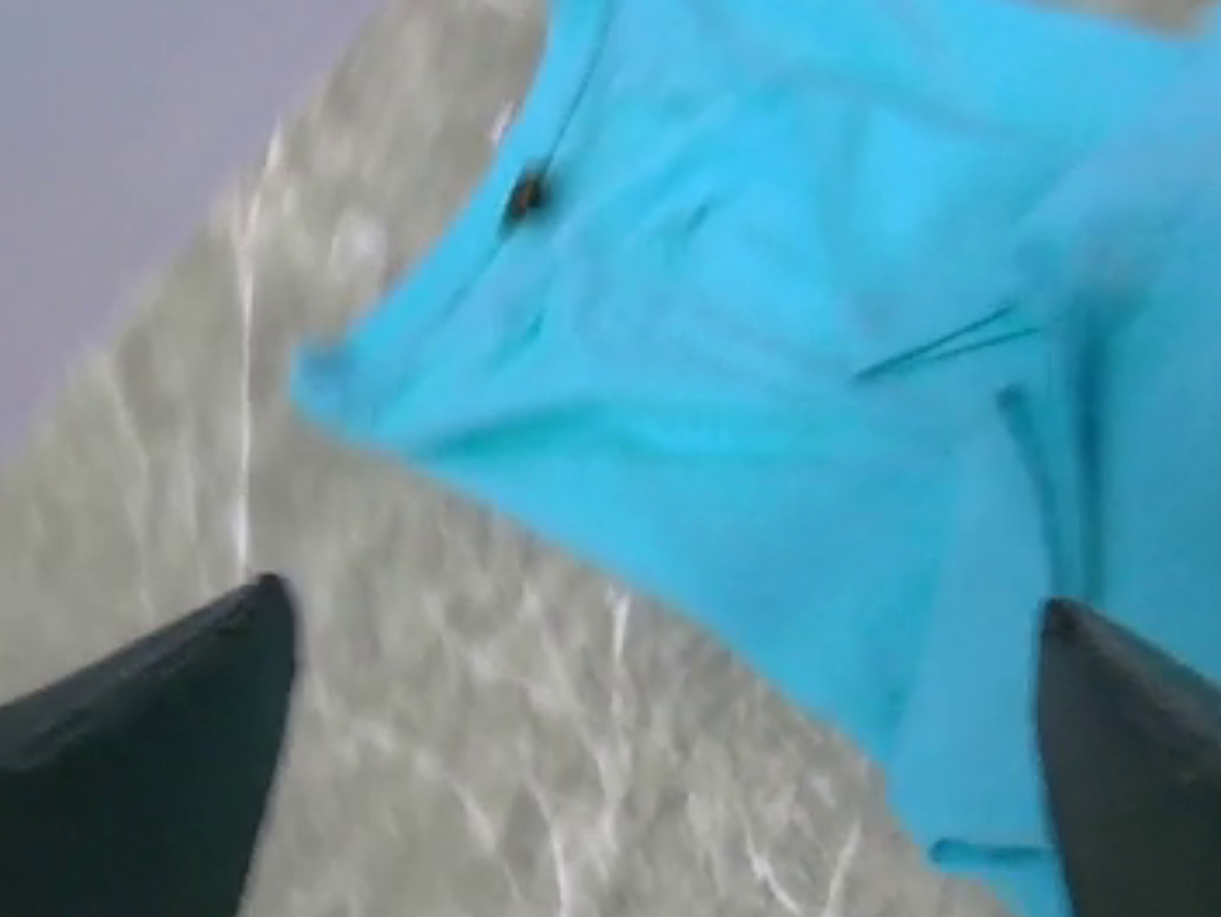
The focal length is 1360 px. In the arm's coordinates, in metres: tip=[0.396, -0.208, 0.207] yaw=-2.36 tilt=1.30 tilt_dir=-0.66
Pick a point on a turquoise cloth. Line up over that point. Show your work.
Turquoise cloth: pixel (932, 302)
Spot straight below the gripper: (1009, 829)
Gap right in the picture ≈ -0.011 m
Gap up in the picture ≈ 0.134 m
Picture right, in the arm's axes = (cos(yaw), sin(yaw)) = (cos(-2.36), sin(-2.36)) = (-0.710, -0.704)
Picture up, in the arm's axes = (-sin(yaw), cos(yaw)) = (0.704, -0.710)
Move = gap right × picture right + gap up × picture up = -0.011 × (-0.710, -0.704) + 0.134 × (0.704, -0.710) = (0.102, -0.087) m
Goal = tip + move = (0.396, -0.208) + (0.102, -0.087) = (0.498, -0.295) m
Distance to move = √(0.102² + (-0.087)²) = 0.134 m
Lined up to begin with (within 0.02 m)? 0.134 ≥ 0.02, so no
